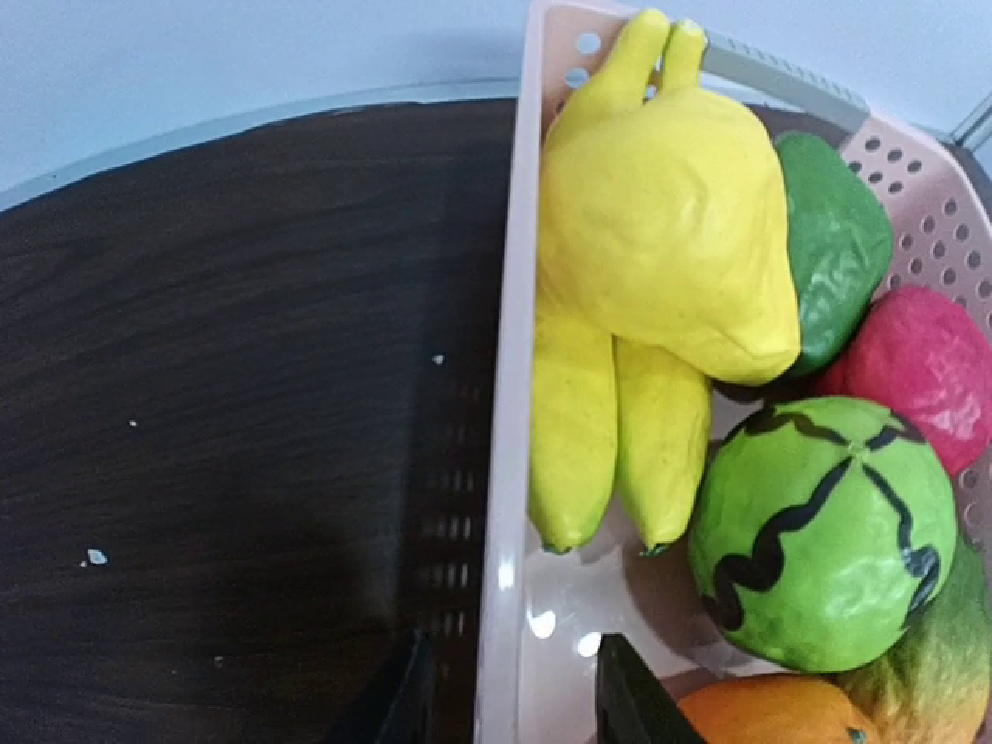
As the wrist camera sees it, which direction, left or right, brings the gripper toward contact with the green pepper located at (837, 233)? right
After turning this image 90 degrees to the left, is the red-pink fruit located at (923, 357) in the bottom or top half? top
